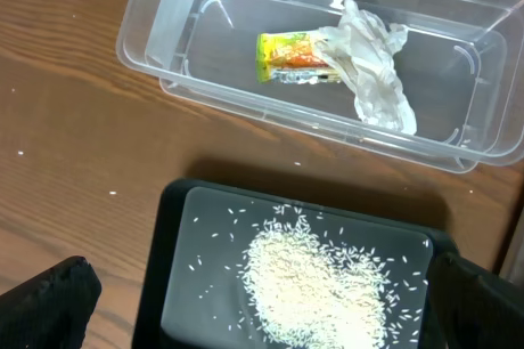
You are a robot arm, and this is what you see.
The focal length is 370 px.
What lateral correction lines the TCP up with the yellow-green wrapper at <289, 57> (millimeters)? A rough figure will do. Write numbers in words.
Right: thirty-one millimetres

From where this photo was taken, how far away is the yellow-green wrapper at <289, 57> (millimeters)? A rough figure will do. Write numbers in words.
Three hundred fifty-seven millimetres

